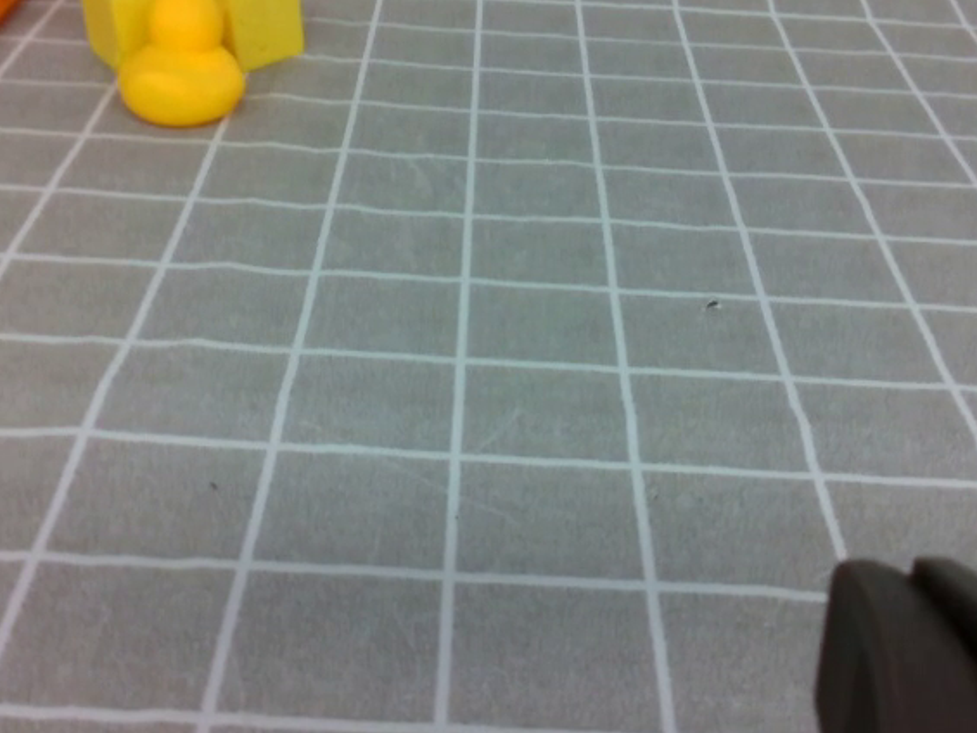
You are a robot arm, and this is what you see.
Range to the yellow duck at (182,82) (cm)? About 41.4 centimetres
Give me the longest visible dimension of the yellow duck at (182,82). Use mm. About 55 millimetres
